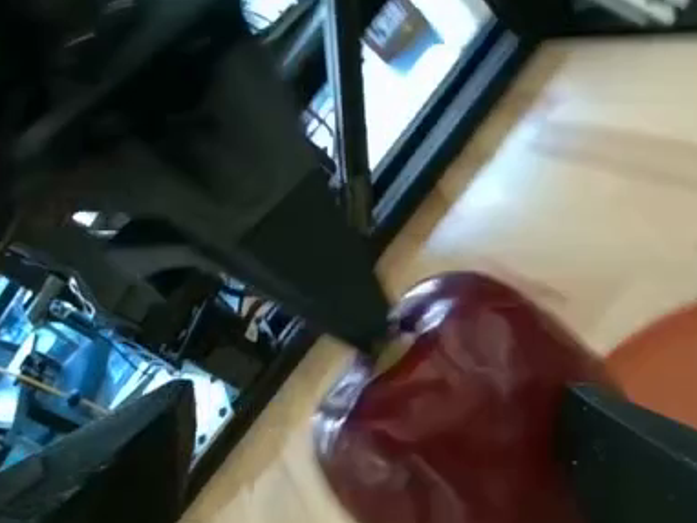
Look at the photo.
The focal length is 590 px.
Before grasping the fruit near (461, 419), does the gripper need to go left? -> No
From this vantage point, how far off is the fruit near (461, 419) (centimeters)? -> 11
